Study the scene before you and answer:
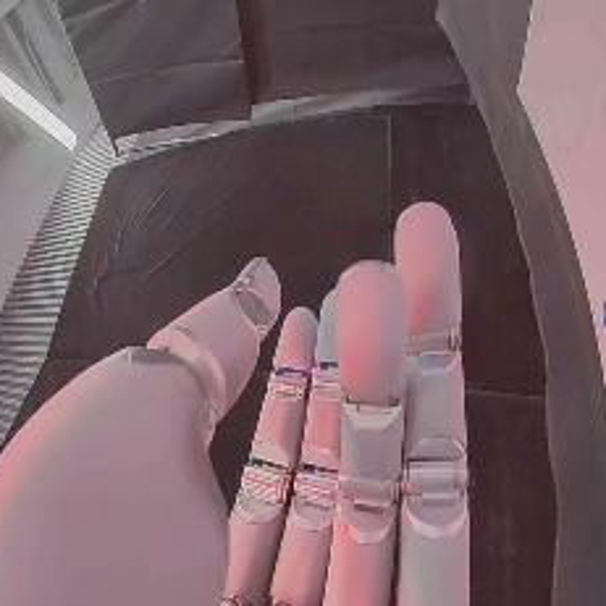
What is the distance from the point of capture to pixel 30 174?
1.654 meters

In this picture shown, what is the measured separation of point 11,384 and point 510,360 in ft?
4.613

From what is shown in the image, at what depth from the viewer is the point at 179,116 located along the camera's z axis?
124.1cm

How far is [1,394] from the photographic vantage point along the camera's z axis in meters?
0.863

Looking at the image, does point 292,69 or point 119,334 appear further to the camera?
point 292,69

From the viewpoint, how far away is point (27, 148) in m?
1.846

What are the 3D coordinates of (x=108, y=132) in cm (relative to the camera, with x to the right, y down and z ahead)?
(-73.3, -59.0, 126.3)

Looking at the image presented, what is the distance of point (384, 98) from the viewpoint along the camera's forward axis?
1196 millimetres

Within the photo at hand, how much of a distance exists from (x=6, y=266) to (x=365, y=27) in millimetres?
1598

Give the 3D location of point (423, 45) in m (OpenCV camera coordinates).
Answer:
(0.409, -0.653, 1.066)

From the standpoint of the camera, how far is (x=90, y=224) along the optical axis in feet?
3.989

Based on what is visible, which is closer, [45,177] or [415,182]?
[415,182]

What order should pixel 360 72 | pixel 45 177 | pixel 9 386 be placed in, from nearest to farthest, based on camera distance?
pixel 9 386 → pixel 360 72 → pixel 45 177

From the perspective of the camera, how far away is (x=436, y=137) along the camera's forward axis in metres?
1.071

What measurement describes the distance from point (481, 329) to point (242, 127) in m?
0.961

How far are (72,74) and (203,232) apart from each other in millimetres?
2346

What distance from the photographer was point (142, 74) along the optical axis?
110.5 cm

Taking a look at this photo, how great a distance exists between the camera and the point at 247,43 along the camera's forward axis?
108.1 centimetres

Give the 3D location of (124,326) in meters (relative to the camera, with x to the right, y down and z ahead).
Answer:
(-0.495, 0.040, 0.915)

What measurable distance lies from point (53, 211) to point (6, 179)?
0.724 m

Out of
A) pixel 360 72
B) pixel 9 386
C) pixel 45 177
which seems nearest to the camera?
pixel 9 386

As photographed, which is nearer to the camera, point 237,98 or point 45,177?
point 237,98

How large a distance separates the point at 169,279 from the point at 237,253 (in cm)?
20.6
